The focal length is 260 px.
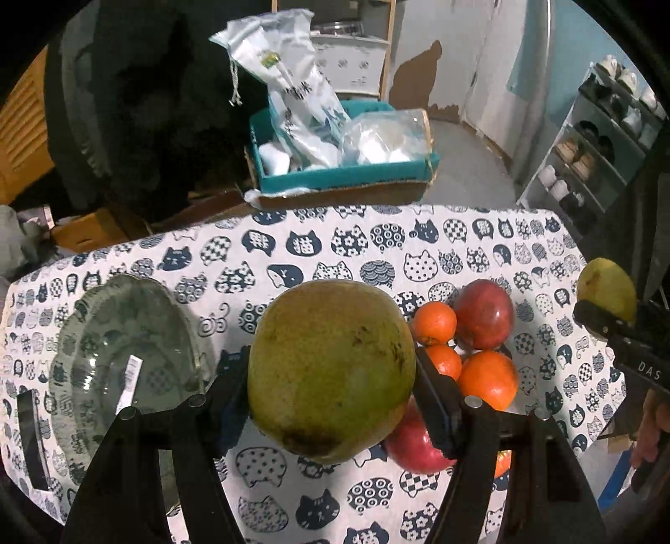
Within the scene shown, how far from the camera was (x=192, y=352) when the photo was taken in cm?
18.1

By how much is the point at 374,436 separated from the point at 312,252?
8.67 inches

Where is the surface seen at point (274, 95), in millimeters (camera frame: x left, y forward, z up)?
(98, 339, 313)

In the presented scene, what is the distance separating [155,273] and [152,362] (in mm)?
101

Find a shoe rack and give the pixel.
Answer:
[594, 138]

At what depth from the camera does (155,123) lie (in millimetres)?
323

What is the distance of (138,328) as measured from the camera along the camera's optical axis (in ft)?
0.739

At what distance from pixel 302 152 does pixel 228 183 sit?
1.066ft

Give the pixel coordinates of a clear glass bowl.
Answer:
(125, 359)

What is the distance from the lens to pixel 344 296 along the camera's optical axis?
0.088 metres

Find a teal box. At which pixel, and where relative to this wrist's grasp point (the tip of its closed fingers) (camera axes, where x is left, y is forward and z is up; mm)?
(344,172), offset (-18, 268, 217)

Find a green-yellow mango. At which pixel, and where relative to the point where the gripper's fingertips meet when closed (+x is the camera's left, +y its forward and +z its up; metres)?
(330, 368), offset (0.001, -0.059, 0.010)

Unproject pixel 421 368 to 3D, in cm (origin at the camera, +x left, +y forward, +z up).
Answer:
(-3.3, 8.9, -3.2)

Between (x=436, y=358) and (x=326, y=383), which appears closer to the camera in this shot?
(x=326, y=383)

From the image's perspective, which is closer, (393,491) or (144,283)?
(393,491)

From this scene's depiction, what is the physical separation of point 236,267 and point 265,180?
0.630 ft

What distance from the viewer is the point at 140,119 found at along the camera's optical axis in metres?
0.283

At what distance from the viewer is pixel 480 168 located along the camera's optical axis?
44.11 inches

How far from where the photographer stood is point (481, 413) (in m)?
0.061

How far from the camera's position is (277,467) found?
16.0 cm

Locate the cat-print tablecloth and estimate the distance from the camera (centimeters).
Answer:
(335, 247), 28.3 centimeters

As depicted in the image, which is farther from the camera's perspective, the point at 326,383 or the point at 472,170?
the point at 472,170
